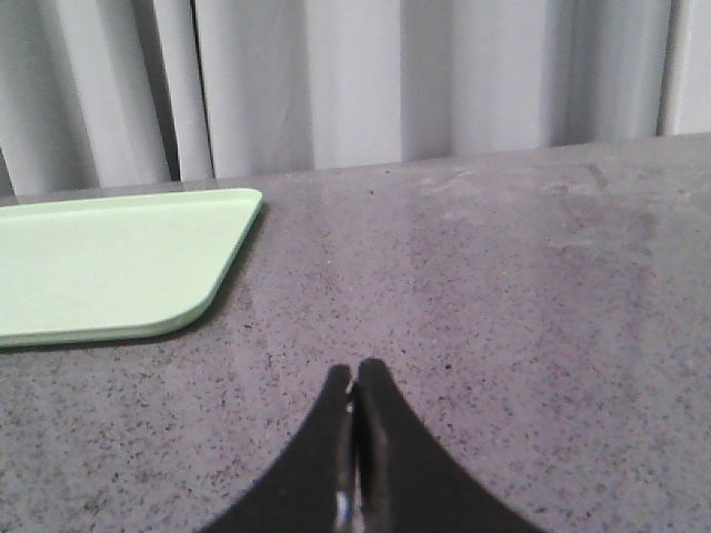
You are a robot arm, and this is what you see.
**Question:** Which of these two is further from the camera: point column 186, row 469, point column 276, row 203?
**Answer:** Point column 276, row 203 is further away.

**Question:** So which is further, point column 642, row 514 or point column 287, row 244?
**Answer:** That would be point column 287, row 244.

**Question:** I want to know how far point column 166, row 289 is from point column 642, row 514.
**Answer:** Just about 308 mm.

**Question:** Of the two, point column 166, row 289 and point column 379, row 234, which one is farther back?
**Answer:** Point column 379, row 234, it's more distant.

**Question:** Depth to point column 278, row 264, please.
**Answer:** Roughly 412 mm.

